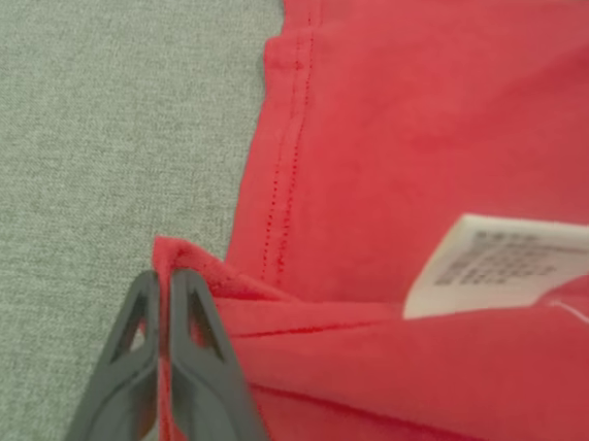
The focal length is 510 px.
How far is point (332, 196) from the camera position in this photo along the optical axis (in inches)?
6.23

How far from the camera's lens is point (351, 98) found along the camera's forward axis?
7.15 inches

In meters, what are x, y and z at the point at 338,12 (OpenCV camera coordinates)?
(0.015, -0.076, 0.202)

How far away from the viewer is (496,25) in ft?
0.73

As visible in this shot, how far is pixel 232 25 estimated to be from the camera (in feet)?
0.70

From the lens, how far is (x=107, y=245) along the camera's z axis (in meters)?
0.14

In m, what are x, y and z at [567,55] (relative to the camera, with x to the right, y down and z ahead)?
(0.095, -0.059, 0.213)

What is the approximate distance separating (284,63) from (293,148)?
40 millimetres

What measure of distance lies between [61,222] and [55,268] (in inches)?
0.65

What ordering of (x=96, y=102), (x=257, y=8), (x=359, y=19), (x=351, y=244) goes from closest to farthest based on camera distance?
1. (x=351, y=244)
2. (x=96, y=102)
3. (x=359, y=19)
4. (x=257, y=8)

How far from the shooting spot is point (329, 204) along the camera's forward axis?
0.513 ft

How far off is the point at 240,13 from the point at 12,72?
0.319 feet

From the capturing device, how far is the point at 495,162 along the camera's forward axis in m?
0.18

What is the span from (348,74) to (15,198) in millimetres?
119

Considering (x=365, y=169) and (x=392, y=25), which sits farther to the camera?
(x=392, y=25)

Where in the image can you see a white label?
(518, 260)

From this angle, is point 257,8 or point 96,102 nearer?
point 96,102

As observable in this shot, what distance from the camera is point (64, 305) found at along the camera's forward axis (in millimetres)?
125
